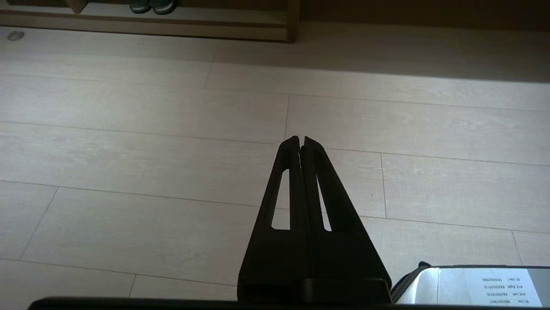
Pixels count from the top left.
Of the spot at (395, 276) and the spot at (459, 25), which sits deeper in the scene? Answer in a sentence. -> It's the spot at (459, 25).
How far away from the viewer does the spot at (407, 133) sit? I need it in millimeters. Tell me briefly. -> 844 mm, roughly.
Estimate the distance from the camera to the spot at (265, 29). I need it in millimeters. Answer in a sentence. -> The depth is 1000 mm.
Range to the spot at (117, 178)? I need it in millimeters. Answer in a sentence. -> The camera is 784 mm from the spot at (117, 178).
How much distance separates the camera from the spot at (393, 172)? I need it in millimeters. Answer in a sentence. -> It's 784 mm away.
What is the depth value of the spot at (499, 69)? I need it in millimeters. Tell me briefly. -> Looks like 958 mm.
